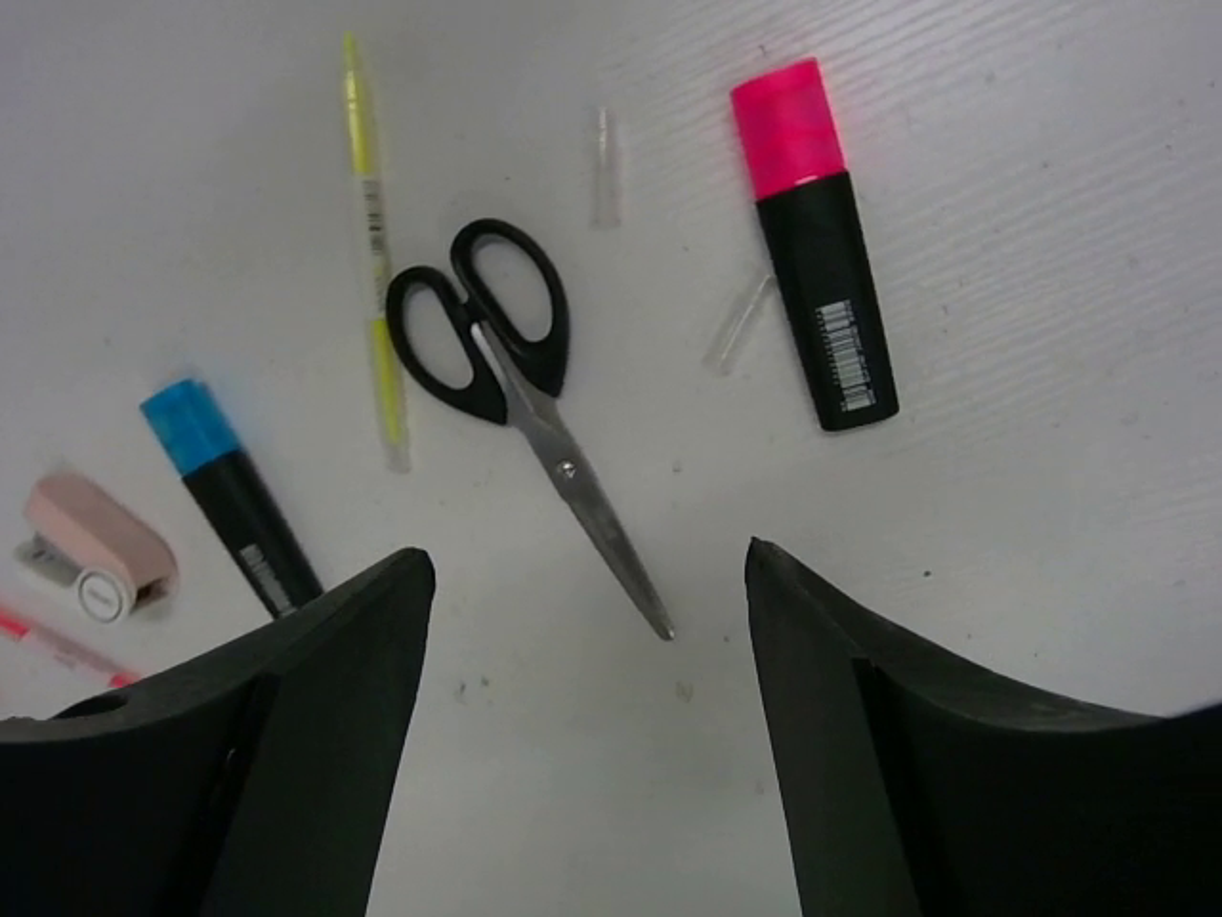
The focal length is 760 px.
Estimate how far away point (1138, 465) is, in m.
0.223
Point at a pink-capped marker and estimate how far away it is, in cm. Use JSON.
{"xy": [783, 109], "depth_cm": 21.1}
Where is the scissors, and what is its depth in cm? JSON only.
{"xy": [516, 392], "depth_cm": 25.9}
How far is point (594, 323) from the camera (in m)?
0.252
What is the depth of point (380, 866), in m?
0.331
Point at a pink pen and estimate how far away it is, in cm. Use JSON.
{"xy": [23, 631], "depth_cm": 34.8}
